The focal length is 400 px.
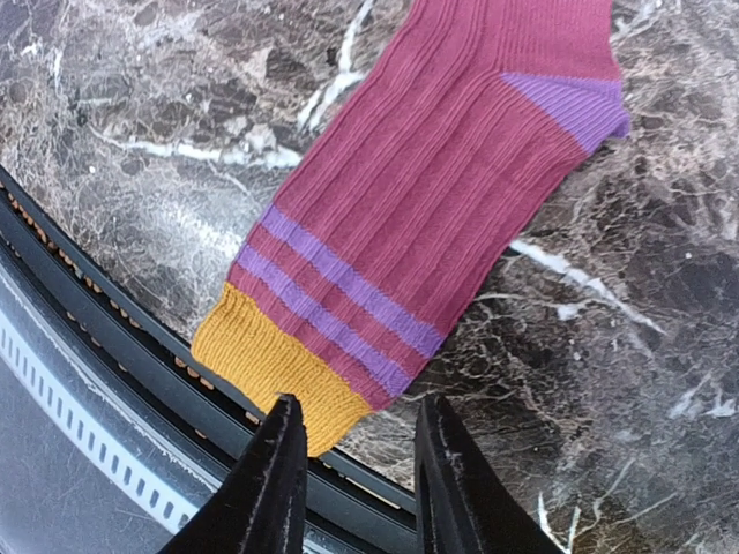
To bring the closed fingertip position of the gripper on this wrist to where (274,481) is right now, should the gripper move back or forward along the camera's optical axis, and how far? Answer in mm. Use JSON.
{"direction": "back", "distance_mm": 26}

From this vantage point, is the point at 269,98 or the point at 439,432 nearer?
the point at 439,432

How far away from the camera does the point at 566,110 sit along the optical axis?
4.87 inches

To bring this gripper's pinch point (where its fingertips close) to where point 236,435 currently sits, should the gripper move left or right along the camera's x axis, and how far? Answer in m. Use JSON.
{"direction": "left", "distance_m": 0.059}

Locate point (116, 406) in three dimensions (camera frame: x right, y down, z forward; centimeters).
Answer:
(-13.5, 7.2, 18.4)

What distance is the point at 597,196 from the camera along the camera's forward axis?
129mm

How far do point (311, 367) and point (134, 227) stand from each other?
0.361 feet

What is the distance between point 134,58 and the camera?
162 millimetres

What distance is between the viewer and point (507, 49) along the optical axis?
12.5 centimetres

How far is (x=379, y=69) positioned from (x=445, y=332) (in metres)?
0.104

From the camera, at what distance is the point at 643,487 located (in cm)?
13.5

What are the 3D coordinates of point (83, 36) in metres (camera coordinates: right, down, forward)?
(-0.166, -0.146, 0.168)

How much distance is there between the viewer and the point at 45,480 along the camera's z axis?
0.218 metres

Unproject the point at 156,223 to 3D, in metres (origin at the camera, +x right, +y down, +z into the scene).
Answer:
(-0.094, -0.026, 0.168)

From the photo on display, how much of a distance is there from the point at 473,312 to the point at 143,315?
0.153m

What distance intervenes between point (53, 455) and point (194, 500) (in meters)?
0.134

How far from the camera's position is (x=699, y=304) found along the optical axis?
0.403ft

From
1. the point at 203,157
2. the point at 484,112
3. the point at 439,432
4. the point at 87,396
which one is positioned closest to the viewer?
the point at 439,432

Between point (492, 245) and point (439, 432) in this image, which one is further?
point (492, 245)

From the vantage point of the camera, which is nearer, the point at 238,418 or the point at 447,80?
the point at 447,80

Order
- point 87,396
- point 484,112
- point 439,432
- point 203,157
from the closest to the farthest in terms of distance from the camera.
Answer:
point 439,432, point 484,112, point 203,157, point 87,396

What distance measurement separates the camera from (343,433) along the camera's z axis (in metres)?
0.153

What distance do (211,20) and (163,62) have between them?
3.2 cm

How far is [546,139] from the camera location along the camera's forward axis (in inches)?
5.01

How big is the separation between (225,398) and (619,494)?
194mm

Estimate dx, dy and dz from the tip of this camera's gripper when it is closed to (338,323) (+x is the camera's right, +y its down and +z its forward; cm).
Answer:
(-0.8, -1.3, 7.0)

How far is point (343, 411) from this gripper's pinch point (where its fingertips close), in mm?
74
